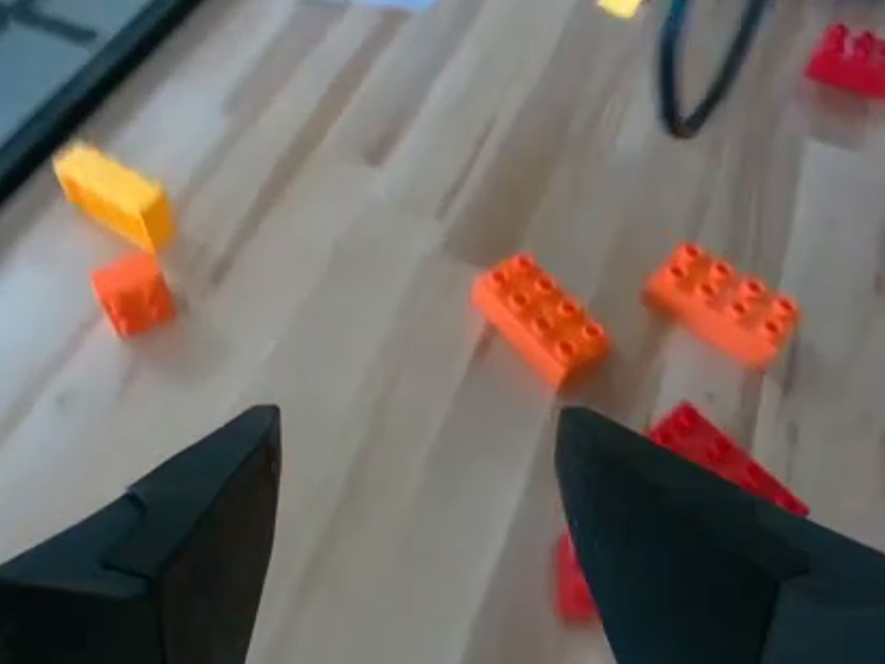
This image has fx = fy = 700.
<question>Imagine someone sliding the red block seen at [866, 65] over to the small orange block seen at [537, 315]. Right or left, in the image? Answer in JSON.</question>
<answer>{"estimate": "left"}</answer>
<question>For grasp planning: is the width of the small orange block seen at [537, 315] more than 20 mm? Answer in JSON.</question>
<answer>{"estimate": true}</answer>
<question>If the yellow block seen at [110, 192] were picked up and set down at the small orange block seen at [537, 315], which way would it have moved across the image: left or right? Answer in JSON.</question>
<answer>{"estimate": "right"}</answer>
